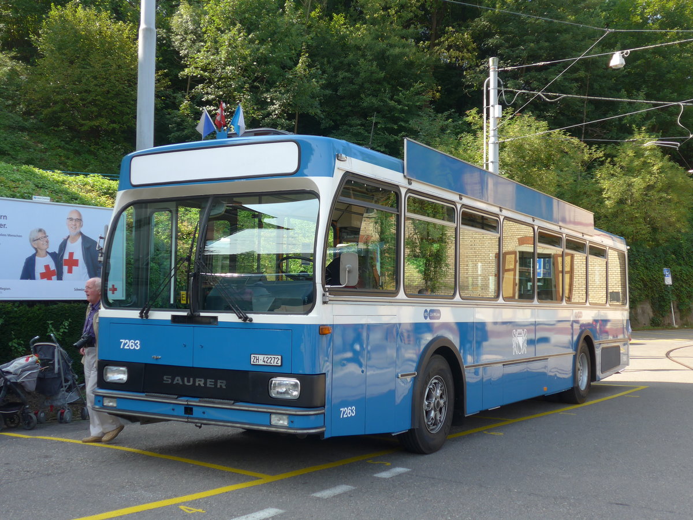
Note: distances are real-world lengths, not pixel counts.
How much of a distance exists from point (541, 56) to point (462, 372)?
3460 cm

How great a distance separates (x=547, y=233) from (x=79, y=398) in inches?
275

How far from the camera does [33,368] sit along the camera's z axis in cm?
799

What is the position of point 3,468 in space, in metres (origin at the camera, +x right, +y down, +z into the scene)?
(-3.11, 1.89, 6.29)

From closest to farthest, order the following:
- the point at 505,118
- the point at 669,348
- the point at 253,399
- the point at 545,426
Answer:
the point at 253,399
the point at 545,426
the point at 669,348
the point at 505,118

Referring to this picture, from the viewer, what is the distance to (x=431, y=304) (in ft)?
23.6

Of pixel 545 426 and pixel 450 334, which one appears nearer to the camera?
pixel 450 334

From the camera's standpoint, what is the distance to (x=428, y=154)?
732 cm

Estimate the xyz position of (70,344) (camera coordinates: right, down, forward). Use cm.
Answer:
(-428, 130, 1074)

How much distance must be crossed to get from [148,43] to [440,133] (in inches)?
921

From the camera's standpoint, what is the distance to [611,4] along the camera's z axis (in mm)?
44812

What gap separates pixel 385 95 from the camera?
35.3 meters

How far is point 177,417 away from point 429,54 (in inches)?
1486

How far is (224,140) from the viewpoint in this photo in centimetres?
625

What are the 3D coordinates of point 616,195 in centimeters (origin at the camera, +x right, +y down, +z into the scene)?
(1319, -315, 3388)

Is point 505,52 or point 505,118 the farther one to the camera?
point 505,52

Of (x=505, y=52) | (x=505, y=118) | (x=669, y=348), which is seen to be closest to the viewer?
(x=669, y=348)

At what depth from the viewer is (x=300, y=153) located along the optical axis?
19.2 feet

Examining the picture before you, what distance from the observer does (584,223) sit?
40.2 feet

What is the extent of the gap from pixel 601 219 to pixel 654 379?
21306 mm

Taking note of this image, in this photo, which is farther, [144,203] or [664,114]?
[664,114]

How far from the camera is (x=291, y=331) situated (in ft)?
18.4

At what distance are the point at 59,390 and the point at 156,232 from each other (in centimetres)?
313
